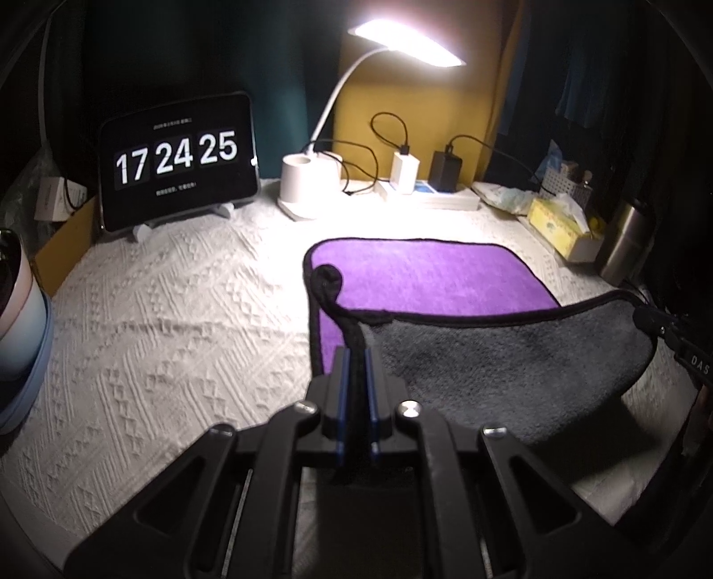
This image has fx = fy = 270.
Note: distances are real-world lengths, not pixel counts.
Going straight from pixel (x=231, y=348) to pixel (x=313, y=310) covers 79 millimeters.
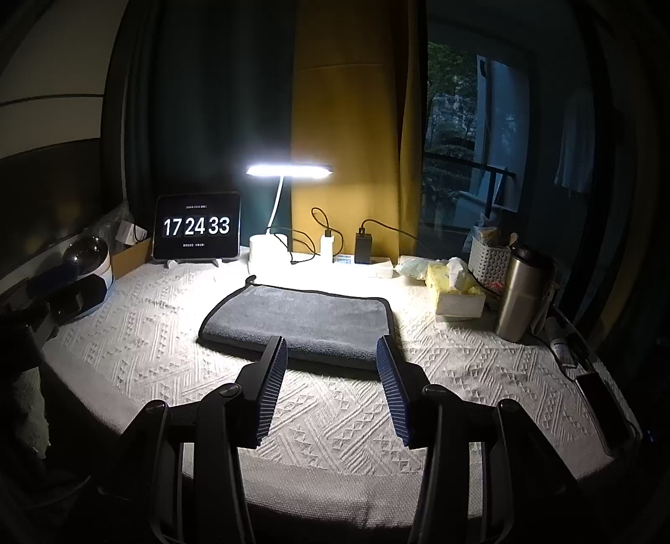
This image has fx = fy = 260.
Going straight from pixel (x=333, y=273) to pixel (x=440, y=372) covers 356 millimeters.
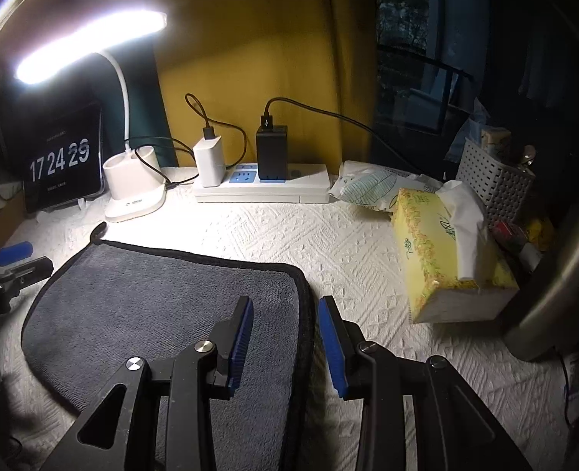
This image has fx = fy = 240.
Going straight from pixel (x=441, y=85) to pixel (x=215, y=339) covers 2366 millimeters.
